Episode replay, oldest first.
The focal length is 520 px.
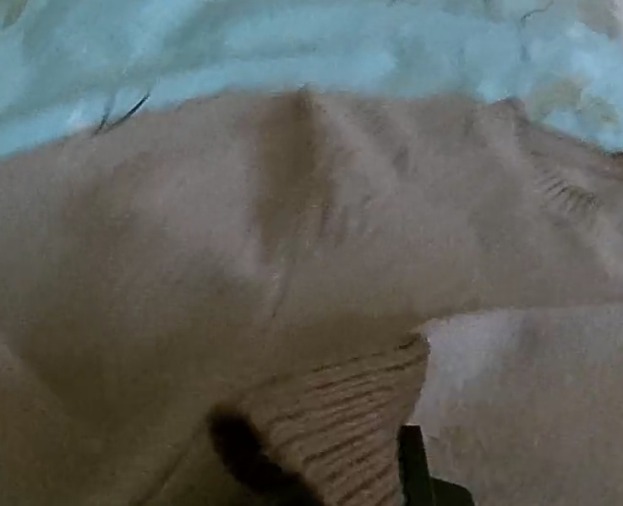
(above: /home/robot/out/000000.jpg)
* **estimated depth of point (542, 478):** 14 cm.
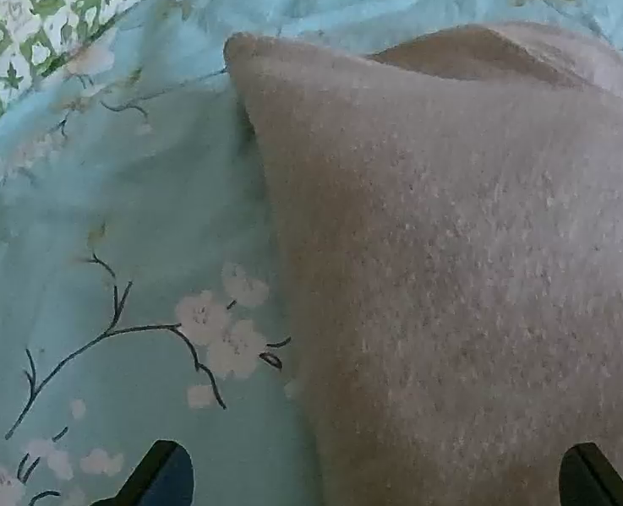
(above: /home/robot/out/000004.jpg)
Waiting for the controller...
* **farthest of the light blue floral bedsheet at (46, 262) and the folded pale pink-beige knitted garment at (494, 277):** The light blue floral bedsheet.
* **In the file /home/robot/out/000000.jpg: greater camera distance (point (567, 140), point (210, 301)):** Point (567, 140).
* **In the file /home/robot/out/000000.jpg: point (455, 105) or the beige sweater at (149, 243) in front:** The beige sweater at (149, 243).
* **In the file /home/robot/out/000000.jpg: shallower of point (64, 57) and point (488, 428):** Point (488, 428).
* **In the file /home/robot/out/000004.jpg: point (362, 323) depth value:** 17 cm.
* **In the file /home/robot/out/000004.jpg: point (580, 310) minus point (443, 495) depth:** 3 cm.
